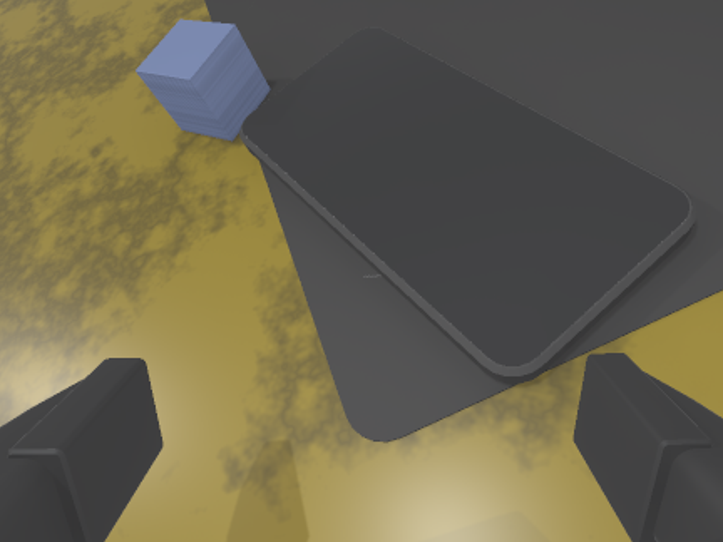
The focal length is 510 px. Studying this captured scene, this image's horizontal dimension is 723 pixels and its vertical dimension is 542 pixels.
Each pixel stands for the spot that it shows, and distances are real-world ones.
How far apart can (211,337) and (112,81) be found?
0.169 metres

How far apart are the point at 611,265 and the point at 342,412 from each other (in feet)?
0.260

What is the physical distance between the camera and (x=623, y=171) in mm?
139

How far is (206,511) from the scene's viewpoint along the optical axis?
132 millimetres

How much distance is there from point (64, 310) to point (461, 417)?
0.149 metres

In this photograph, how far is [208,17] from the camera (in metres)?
0.272

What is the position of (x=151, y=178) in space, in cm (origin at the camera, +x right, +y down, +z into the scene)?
(-8.4, -3.6, 21.7)

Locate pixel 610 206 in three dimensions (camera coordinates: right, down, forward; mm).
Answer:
(66, -16, 134)

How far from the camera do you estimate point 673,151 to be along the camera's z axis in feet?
0.482

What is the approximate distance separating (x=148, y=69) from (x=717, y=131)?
191mm

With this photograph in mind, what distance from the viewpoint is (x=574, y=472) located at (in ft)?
0.360

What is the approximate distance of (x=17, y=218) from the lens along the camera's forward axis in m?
0.230

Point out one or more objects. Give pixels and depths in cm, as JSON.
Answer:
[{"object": "block", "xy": [205, 77], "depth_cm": 19.4}]

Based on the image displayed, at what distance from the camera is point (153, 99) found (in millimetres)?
248

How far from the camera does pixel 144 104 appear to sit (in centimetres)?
24.8
